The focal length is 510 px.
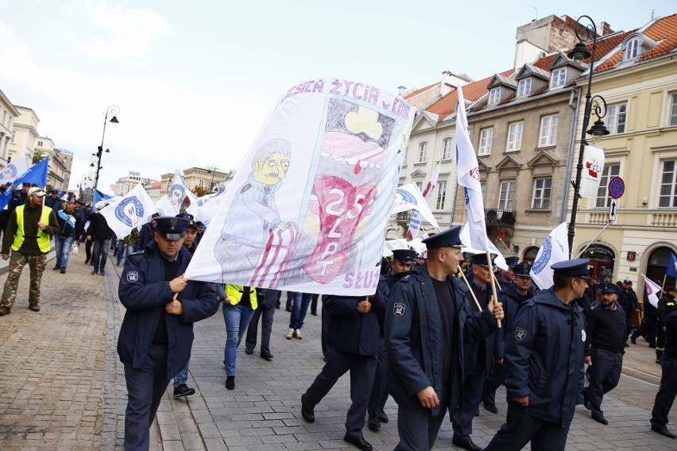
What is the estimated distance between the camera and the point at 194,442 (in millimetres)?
4551

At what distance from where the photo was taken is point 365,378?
5094mm

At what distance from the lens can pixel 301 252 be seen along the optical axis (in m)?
3.92

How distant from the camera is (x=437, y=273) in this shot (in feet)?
12.8

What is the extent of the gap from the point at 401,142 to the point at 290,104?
106 centimetres

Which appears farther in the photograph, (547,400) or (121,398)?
(121,398)

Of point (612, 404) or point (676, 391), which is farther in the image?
point (612, 404)

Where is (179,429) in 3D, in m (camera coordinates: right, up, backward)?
(-1.51, -1.94, -4.80)

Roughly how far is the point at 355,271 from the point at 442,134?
35584 mm

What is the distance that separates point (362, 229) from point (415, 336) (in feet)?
3.29

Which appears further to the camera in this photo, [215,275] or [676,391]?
[676,391]

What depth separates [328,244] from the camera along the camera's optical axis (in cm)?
404

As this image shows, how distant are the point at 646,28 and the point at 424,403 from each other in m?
30.3

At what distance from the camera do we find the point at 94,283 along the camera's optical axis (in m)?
13.3

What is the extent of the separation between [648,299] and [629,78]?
45.2ft

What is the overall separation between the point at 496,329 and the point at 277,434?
2454mm

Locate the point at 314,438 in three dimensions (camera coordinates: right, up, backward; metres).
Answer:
(-0.24, -2.09, -4.94)

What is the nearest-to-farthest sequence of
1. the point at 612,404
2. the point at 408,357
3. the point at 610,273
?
the point at 408,357 → the point at 612,404 → the point at 610,273

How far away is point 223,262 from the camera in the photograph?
359cm

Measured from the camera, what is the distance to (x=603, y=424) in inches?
271

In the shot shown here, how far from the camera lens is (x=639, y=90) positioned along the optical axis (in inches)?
923

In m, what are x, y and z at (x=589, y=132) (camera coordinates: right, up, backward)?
(7.29, 2.71, -14.66)

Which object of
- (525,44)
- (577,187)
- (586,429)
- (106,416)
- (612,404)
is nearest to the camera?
(106,416)
